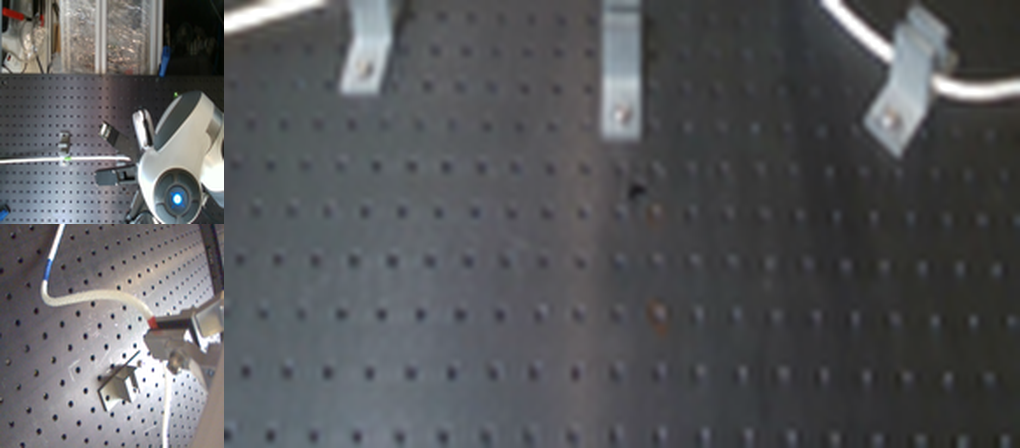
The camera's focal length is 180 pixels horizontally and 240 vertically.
Q: Is the gap between the camera and point (58, 280) smaller than 10 in?
A: Yes.
Q: Point (13, 279) and point (105, 422): which is further from the camera? Answer in a sentence.
A: When point (13, 279) and point (105, 422) are compared by camera distance, the farther is point (105, 422).
Q: Estimate how far from the lens point (105, 284) is. Answer in a sentence.
A: The depth at point (105, 284) is 10.1 in.
Q: Let me know the depth of point (188, 295). Answer in a sentence.
A: Relative to the camera, point (188, 295) sits at a depth of 15.3 in.
Q: Looking at this photo, what's the depth of point (35, 396)? Answer in a sentence.
A: Seen from the camera, point (35, 396) lies at a depth of 7.9 in.
Q: does point (39, 342) sit further than 20 in away from the lens
A: No.
Q: Please estimate how far point (13, 279) lies from point (35, 396). Answer in a sentence.
A: The vector from point (13, 279) to point (35, 396) has a length of 4.2 in.
